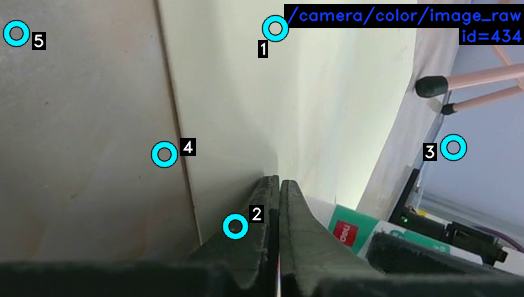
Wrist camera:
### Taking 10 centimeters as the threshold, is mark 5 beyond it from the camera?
no

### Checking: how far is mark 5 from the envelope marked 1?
approx. 7.5 centimeters

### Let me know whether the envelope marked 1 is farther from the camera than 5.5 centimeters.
yes

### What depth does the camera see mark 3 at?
approx. 83.0 centimeters

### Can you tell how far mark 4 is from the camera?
approx. 9.9 centimeters

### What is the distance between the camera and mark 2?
approx. 9.9 centimeters

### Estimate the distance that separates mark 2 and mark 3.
approx. 82.8 centimeters

